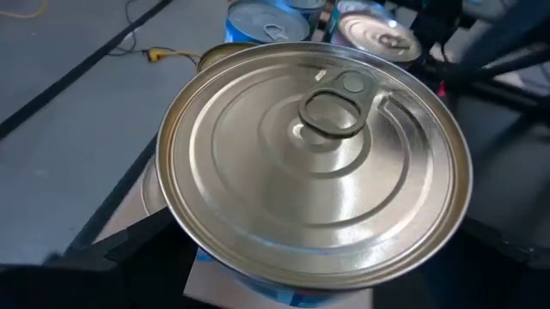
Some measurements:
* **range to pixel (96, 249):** 6 centimeters
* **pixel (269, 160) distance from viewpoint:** 8 centimeters
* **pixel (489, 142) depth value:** 59 centimeters
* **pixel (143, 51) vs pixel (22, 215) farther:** Pixel (143, 51)
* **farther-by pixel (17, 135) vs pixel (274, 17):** 93 centimeters
